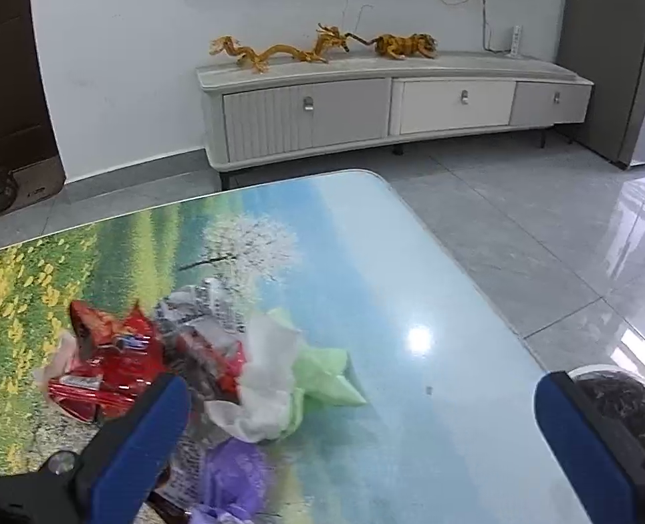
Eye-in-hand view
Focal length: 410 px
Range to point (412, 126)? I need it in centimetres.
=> about 146.8 cm
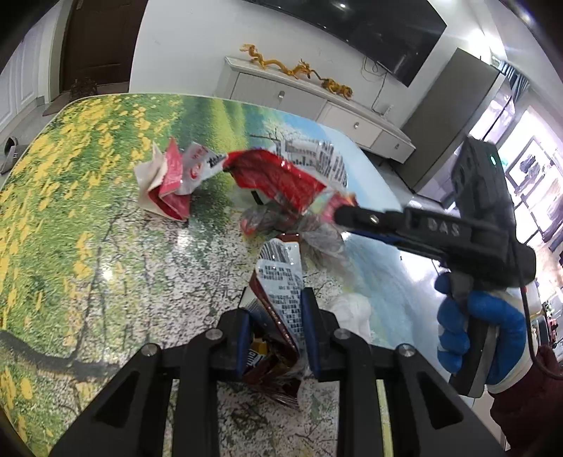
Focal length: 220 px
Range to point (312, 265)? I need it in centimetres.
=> about 18.0 cm
